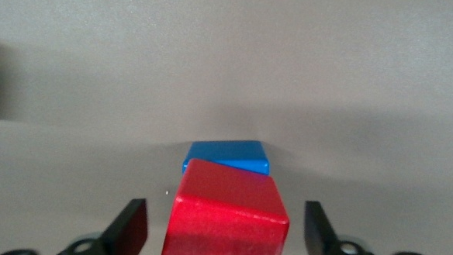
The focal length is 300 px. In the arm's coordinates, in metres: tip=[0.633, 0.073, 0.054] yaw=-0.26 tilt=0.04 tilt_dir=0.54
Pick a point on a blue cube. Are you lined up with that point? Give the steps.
Blue cube: pixel (245, 155)
Going straight down, the gripper lands at: (228, 211)
Offset right in the image ≈ 0.010 m
Offset up in the image ≈ 0.025 m
Image right, in the arm's axes = (cos(yaw), sin(yaw)) = (cos(-0.26), sin(-0.26)) = (0.966, -0.257)
Image up, in the arm's axes = (-sin(yaw), cos(yaw)) = (0.257, 0.966)
Move = offset right × image right + offset up × image up = 0.010 × (0.966, -0.257) + 0.025 × (0.257, 0.966) = (0.016, 0.022) m
New position = tip + move = (0.633, 0.073) + (0.016, 0.022) = (0.649, 0.095) m
Length of the move = √(0.016² + 0.022²) = 0.027 m
Lined up (within 0.02 m)? 0.027 ≥ 0.02, so no
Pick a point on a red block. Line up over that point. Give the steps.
Red block: pixel (229, 222)
Going straight down, the gripper lands at: (228, 211)
Offset right in the image ≈ 0.002 m
Offset up in the image ≈ 0.013 m (as if seen from straight overhead; perspective puts the point's pixel below the landing spot)
Image right, in the arm's axes = (cos(yaw), sin(yaw)) = (cos(-0.26), sin(-0.26)) = (0.966, -0.257)
Image up, in the arm's axes = (-sin(yaw), cos(yaw)) = (0.257, 0.966)
Move = offset right × image right + offset up × image up = 0.002 × (0.966, -0.257) + 0.013 × (0.257, 0.966) = (0.005, 0.012) m
New position = tip + move = (0.633, 0.073) + (0.005, 0.012) = (0.638, 0.085) m
Length of the move = √(0.005² + 0.012²) = 0.013 m
Lined up to begin with (within 0.02 m)? 0.013 < 0.02, so yes
